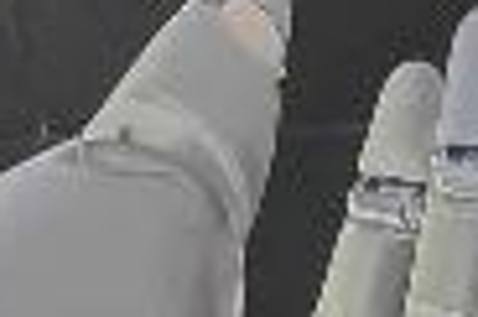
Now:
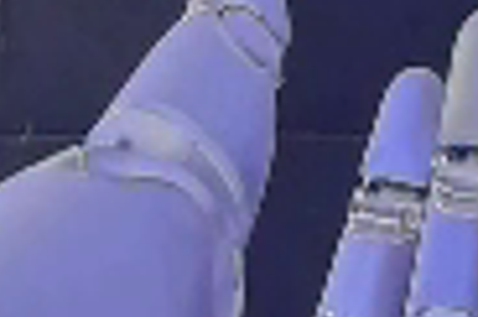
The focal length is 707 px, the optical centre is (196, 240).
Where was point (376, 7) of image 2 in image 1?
[390, 0]
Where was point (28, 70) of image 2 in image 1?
[44, 71]
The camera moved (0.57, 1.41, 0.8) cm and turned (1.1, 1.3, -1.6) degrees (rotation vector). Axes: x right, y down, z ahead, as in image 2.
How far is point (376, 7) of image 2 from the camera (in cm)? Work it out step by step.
In image 1: (390, 0)
Lens distortion: too large to triangulate
Estimated depth ≈ 84.0 cm
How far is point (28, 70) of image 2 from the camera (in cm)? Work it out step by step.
In image 1: (44, 71)
Lens distortion: too large to triangulate
Estimated depth ≈ 111.0 cm
